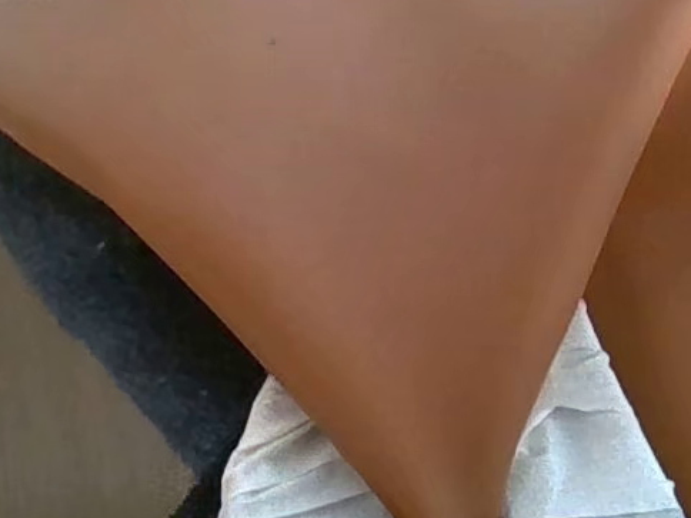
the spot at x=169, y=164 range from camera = 4.6 inches
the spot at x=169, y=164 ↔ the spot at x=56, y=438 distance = 27.6 inches
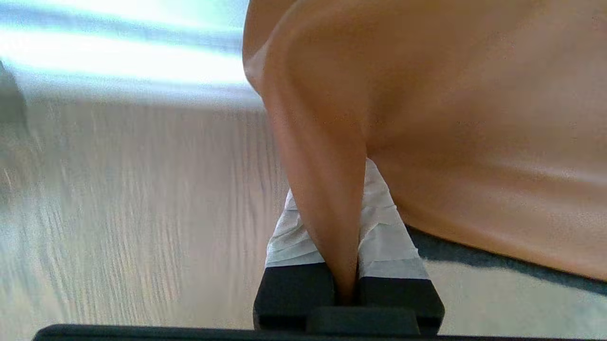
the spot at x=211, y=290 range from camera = 11.3 inches
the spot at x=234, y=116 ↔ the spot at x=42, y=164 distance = 6.2 inches
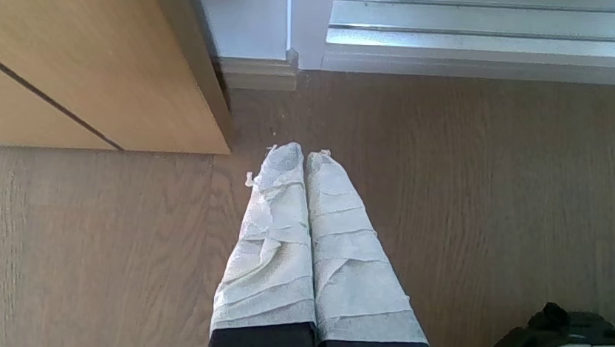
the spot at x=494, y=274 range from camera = 26.4 inches
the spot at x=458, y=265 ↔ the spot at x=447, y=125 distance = 7.7 inches
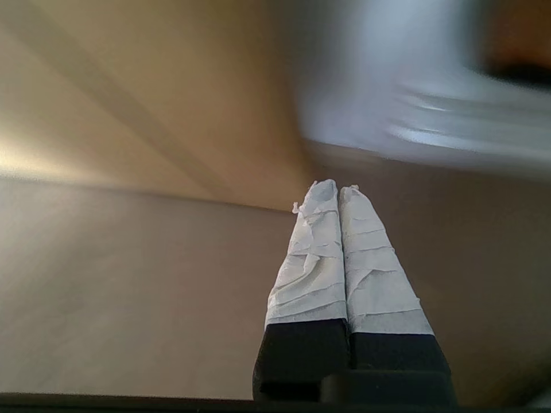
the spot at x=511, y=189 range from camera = 25.3 inches
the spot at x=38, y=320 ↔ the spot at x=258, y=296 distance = 17.1 inches
